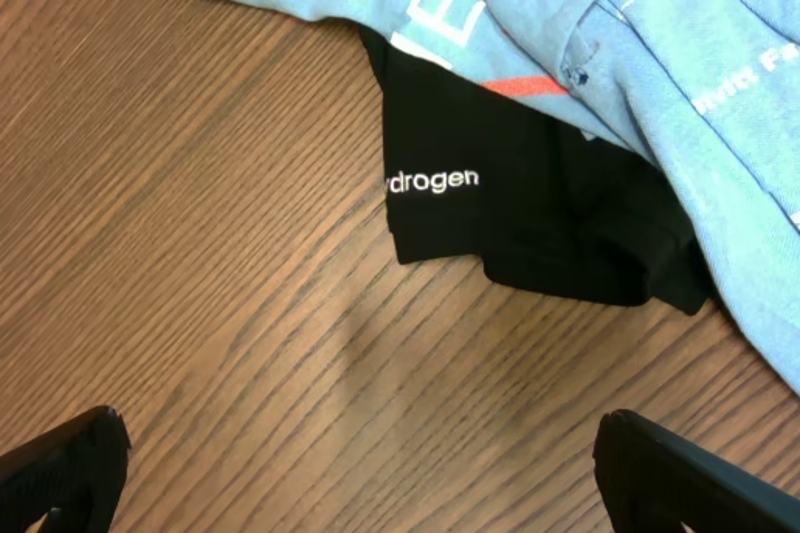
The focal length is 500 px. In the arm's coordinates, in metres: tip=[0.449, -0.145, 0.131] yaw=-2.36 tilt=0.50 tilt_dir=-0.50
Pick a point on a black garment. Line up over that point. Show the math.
Black garment: pixel (558, 206)
Where the gripper would land: (407, 342)
Gap right in the picture: about 0.065 m
Gap up in the picture: about 0.060 m
Picture right, in the arm's axes = (cos(yaw), sin(yaw)) = (cos(-2.36), sin(-2.36)) = (-0.710, -0.704)
Picture up, in the arm's axes = (-sin(yaw), cos(yaw)) = (0.704, -0.710)
Move = gap right * picture right + gap up * picture up = 0.065 * (-0.710, -0.704) + 0.060 * (0.704, -0.710) = (-0.004, -0.088) m
Goal = tip + move = (0.449, -0.145) + (-0.004, -0.088) = (0.445, -0.233) m
Length of the move = sqrt((-0.004)^2 + (-0.088)^2) = 0.088 m
Lined up already (within 0.02 m)? 0.088 >= 0.02, so no
